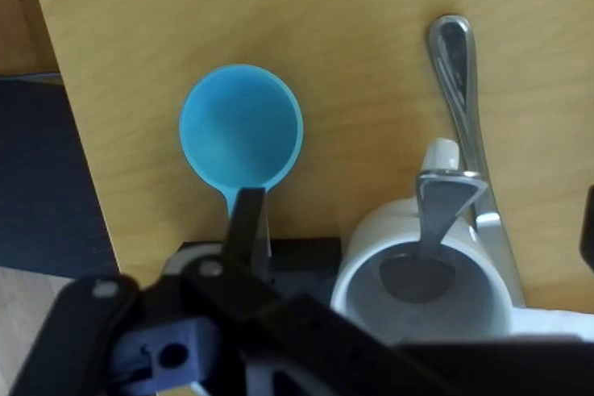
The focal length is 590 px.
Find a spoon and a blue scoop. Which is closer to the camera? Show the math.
Spoon: pixel (439, 207), depth ≈ 22.1 cm
Blue scoop: pixel (241, 127), depth ≈ 36.6 cm
Comparison: 22.1 < 36.6
Closer: spoon
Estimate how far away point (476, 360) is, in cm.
9.2
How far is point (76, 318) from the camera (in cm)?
9.9
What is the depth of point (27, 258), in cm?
123.7
